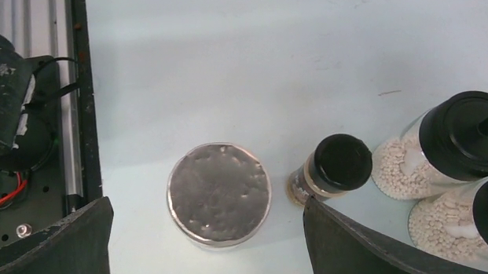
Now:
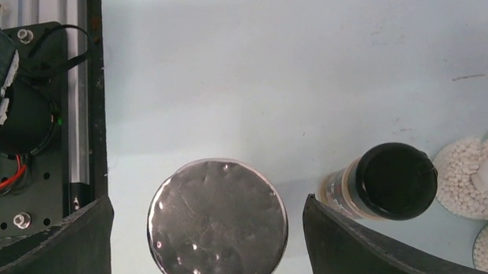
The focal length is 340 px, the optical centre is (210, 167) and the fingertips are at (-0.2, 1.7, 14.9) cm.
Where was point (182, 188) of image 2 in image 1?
[193, 164]
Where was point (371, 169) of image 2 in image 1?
[324, 154]
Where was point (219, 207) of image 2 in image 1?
[221, 176]
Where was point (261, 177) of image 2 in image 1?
[248, 154]
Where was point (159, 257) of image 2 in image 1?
[178, 218]
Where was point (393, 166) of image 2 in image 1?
[339, 150]
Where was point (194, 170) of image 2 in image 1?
[200, 152]
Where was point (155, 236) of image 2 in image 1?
[174, 201]
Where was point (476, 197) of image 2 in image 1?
[405, 182]
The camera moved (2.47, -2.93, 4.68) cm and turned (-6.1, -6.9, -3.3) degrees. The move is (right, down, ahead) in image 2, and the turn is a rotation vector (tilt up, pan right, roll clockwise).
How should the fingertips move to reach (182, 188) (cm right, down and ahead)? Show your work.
Same point in image 1: (193, 164)
Lens distortion: small
Corrected for the turn = (193, 164) rotated by (6.1, 6.9, 3.3) degrees = (235, 128)
Parallax in y = 128 − 188 = -60 px
Pixels from centre = 128 − 167 = -39 px
Depth = (focal length × move down − pixels from centre × move ahead) / parallax = (340 × (-2.93) − (-39) × 4.68) / (-60) = (-996.2 − (-182.52)) / (-60) = -813.68 / (-60) = 13.6 cm
Right of the camera = (x − centre x) × depth / focal length = (182 − 210) × 13.6 / 340 = -1.1 cm
Down from the camera = (y − centre y) × depth / focal length = (188 − 167) × 13.6 / 340 = 0.8 cm
Offset = (right, down, depth) − fingertips = (-1.1, 0.8, 13.6) − (-0.2, 1.7, 14.9) = (-0.9, -0.9, -1.3) cm
Between the fingers? maybe
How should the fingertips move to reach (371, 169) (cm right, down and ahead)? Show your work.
Same point in image 1: (324, 154)
Lens distortion: small
Corrected for the turn = (324, 154) rotated by (6.1, 6.9, 3.3) degrees = (375, 124)
Parallax in y = 124 − 169 = -45 px
Pixels from centre = 124 − 167 = -43 px
Depth = (focal length × move down − pixels from centre × move ahead) / parallax = (340 × (-2.93) − (-43) × 4.68) / (-45) = (-996.2 − (-201.24)) / (-45) = -794.96 / (-45) = 17.7 cm
Right of the camera = (x − centre x) × depth / focal length = (371 − 210) × 17.7 / 340 = 8.4 cm
Down from the camera = (y − centre y) × depth / focal length = (169 − 167) × 17.7 / 340 = 0.1 cm
Offset = (right, down, depth) − fingertips = (8.4, 0.1, 17.7) − (-0.2, 1.7, 14.9) = (8.6, -1.6, 2.8) cm
Between the fingers? no
